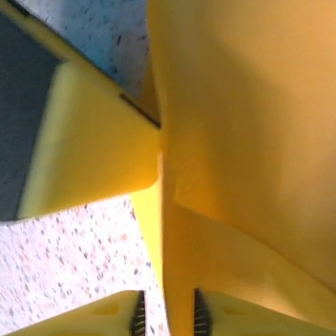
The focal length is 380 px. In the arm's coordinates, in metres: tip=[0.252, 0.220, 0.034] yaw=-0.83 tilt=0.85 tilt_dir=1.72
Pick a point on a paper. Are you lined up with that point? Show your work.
Paper: pixel (306, 129)
Where the gripper would land if it went straight down: (225, 286)
Gap right in the picture: about 0.023 m
Gap up in the picture: about 0.044 m
Picture right, in the arm's axes = (cos(yaw), sin(yaw)) = (cos(-0.83), sin(-0.83)) = (0.675, -0.738)
Picture up, in the arm's axes = (-sin(yaw), cos(yaw)) = (0.738, 0.675)
Move = gap right * picture right + gap up * picture up = 0.023 * (0.675, -0.738) + 0.044 * (0.738, 0.675) = (0.048, 0.013) m
New position = tip + move = (0.252, 0.220) + (0.048, 0.013) = (0.300, 0.233) m
Distance to move = sqrt(0.048^2 + 0.013^2) = 0.050 m
Lined up (within 0.02 m)? 0.050 >= 0.02, so no
